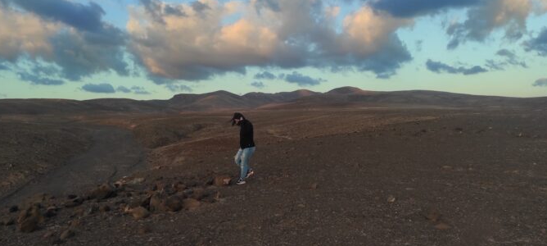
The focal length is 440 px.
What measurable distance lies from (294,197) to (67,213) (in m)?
6.08

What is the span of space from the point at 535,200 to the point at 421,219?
3.62 metres

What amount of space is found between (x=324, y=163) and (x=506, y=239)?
32.0 feet

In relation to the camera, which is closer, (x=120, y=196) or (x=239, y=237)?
(x=239, y=237)

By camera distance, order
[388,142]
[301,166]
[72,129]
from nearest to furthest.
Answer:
[301,166] → [388,142] → [72,129]

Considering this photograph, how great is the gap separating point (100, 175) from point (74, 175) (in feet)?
4.54

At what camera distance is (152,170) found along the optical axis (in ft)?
73.0

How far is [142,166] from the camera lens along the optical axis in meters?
26.6

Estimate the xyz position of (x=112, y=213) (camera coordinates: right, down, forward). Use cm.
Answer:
(-410, 231, 1120)

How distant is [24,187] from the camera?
20.5 metres

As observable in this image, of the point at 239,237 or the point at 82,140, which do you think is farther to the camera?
the point at 82,140

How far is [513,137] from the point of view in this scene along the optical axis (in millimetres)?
23315

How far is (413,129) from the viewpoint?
93.8 feet

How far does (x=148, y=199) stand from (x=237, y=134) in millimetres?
24504

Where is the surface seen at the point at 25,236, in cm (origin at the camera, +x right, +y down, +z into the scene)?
(-535, 245, 947)

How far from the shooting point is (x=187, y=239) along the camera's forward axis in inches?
345

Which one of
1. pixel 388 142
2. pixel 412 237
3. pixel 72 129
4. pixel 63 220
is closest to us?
pixel 412 237

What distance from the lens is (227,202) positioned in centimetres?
1170

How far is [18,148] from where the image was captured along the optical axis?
1114 inches

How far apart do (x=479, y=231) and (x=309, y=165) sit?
9.18 metres

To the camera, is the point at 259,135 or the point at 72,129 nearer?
the point at 259,135

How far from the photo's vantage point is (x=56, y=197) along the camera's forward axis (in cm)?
1599

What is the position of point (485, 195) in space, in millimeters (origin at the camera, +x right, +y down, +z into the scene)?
(5609, 1914, 11714)
